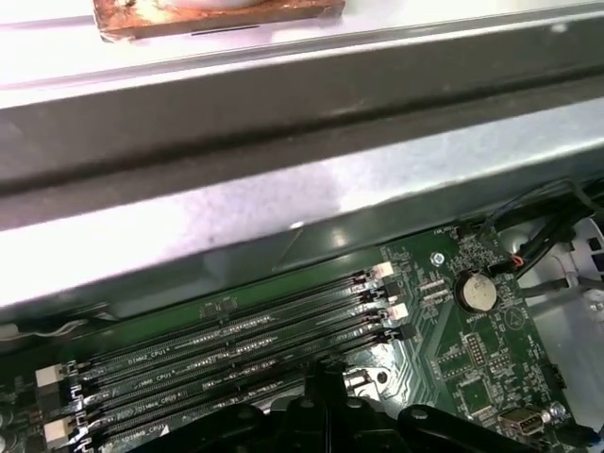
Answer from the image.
Depth estimate for pixel [243, 388], please.
A. 10 centimetres
B. 17 centimetres
C. 4 centimetres
D. 6 centimetres
=> B
Please report the distance between the lens and pixel [451, 337].
A. 20 centimetres
B. 28 centimetres
=> A
Depth reading at pixel [530, 329]?
A. 21 centimetres
B. 5 centimetres
C. 44 centimetres
D. 10 centimetres
=> A
Which object, pixel [188, 185] or pixel [227, 24], has more distance to the camera?
A. pixel [188, 185]
B. pixel [227, 24]
=> B
I wonder if pixel [165, 52] is further away from the camera than pixel [448, 362].
A. Yes
B. No
=> A
How much distance lies between pixel [448, 362] and pixel [243, 388], point to point?
A. 6 centimetres
B. 18 centimetres
C. 11 centimetres
=> C
Distance, pixel [188, 185] to pixel [530, 329]?
A. 16 centimetres
B. 23 centimetres
=> B
